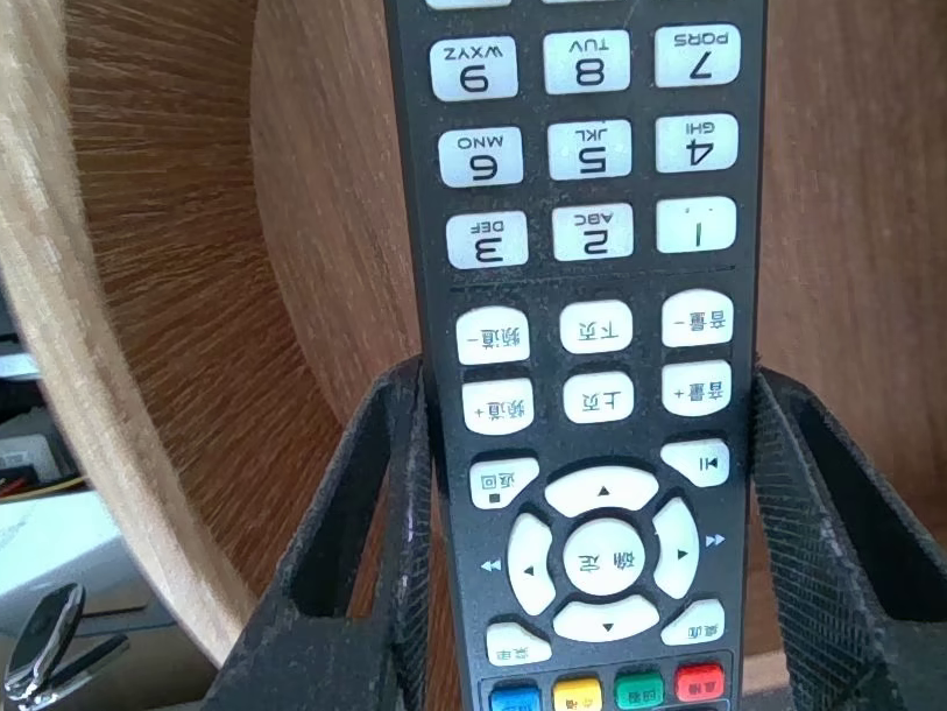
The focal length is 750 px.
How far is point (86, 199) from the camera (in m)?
0.149
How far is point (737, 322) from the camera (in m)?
0.106
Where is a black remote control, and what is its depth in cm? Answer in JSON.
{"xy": [580, 86], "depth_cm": 9.6}
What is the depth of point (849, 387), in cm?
26.1
